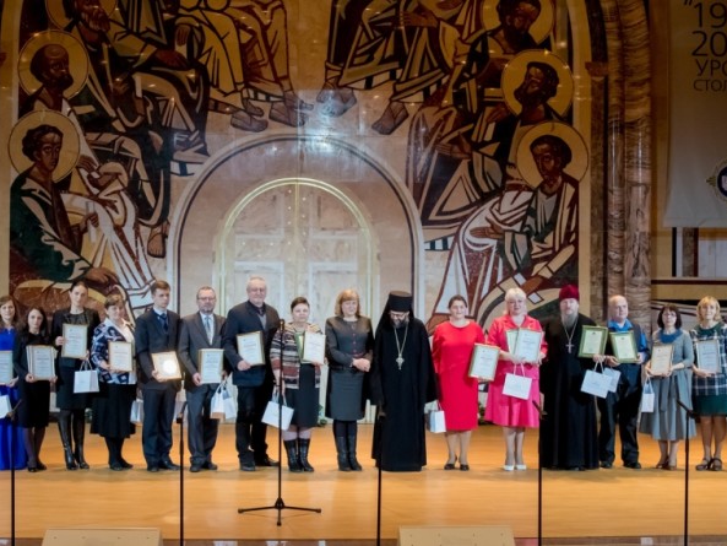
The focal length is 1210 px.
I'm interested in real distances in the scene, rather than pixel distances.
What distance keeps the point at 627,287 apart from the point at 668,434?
3.54 m

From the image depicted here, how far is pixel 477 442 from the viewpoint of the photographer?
1252cm

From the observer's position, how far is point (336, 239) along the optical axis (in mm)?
13913

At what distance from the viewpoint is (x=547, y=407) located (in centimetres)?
1042

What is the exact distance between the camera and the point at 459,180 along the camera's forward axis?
545 inches

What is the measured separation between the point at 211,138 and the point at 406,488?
18.9 ft

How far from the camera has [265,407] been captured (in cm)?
1027

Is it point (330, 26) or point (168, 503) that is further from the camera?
point (330, 26)

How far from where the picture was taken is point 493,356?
10133mm

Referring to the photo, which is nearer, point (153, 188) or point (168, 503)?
point (168, 503)

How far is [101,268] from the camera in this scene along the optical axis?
13.6 meters

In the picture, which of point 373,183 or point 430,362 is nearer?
point 430,362

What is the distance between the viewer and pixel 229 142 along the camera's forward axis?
45.2 ft

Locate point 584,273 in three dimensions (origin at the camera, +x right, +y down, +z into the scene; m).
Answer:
(2.53, 0.00, 13.84)

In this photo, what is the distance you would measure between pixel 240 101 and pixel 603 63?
13.7 ft

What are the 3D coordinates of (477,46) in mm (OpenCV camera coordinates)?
(1307, -2600, 13880)

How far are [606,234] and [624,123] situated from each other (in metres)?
1.29

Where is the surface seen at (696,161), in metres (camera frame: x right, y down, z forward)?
(3.76, -1.26, 13.61)

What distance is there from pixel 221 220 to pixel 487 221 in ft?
9.94

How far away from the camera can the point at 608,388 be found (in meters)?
10.3

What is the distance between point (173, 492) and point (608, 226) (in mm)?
6604
